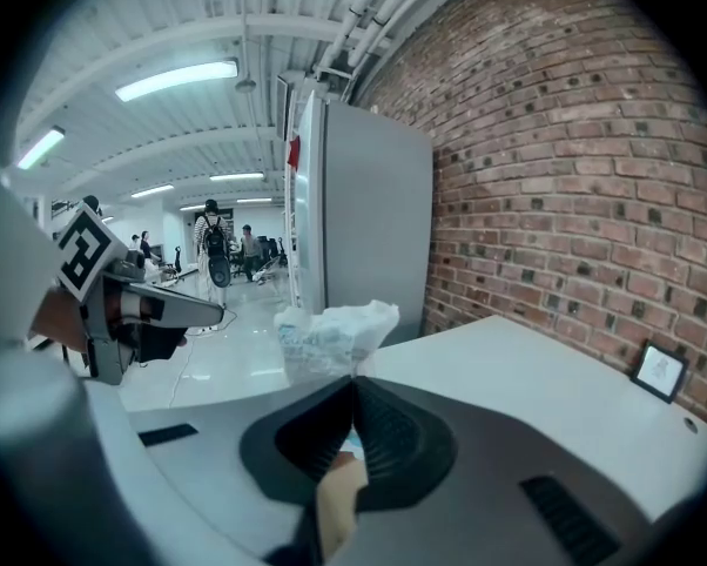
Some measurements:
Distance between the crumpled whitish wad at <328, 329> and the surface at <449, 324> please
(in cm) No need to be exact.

Somewhere around 83 cm.

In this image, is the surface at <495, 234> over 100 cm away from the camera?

no

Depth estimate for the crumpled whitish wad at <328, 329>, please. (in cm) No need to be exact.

The camera is 12 cm from the crumpled whitish wad at <328, 329>.

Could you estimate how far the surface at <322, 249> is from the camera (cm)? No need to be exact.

59 cm.

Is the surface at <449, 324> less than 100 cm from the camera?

yes

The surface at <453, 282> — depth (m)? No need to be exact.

That's 0.74 m.

